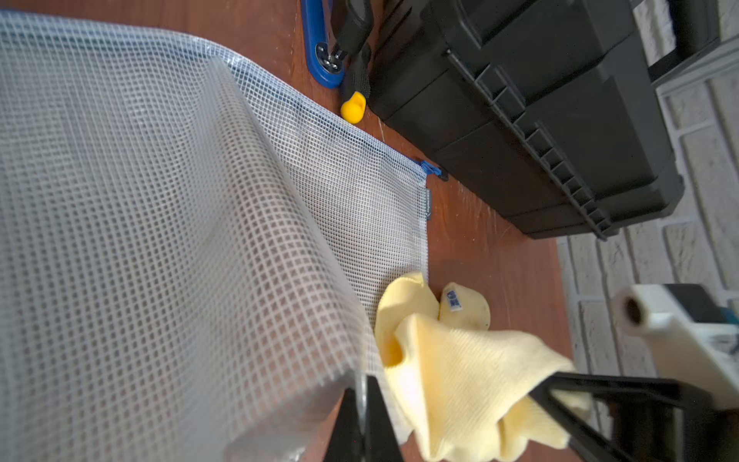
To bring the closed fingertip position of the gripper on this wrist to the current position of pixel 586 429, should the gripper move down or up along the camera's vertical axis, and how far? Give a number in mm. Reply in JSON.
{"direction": "down", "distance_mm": 66}

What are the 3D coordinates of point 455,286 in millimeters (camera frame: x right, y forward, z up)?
(91, 261, -49)

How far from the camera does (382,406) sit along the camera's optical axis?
0.076 m

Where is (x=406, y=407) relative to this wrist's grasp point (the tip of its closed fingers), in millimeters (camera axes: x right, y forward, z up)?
(29, 90, -65)

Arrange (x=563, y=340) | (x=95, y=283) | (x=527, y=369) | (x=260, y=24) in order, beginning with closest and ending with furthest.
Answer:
(x=95, y=283) < (x=527, y=369) < (x=260, y=24) < (x=563, y=340)

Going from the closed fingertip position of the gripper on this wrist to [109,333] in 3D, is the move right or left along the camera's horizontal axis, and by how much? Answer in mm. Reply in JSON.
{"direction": "left", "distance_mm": 119}

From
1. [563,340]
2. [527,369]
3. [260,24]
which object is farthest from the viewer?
[563,340]

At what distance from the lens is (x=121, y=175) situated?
0.447ft

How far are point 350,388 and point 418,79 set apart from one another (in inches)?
8.71

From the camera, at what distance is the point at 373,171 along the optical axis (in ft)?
0.839

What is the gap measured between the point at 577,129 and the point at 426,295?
0.655 feet

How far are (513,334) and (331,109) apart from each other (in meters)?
0.234

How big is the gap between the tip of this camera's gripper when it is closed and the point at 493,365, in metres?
0.130

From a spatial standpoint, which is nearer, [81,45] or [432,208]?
[81,45]

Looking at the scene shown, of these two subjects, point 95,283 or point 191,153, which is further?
point 191,153

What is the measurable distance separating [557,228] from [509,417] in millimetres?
312

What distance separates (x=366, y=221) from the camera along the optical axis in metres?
0.239

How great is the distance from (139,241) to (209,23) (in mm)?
156

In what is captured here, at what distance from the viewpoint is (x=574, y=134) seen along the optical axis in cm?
24.1

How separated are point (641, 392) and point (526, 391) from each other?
6.8 cm

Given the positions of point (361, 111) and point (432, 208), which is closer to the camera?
point (361, 111)

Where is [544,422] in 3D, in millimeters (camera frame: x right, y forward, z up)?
(129, 186, -127)

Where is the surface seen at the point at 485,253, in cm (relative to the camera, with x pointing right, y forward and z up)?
(16.7, 35.9, -2.4)

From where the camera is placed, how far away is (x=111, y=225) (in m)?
0.129

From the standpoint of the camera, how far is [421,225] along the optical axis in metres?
0.286

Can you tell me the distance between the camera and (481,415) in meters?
0.176

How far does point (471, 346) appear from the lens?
7.42 inches
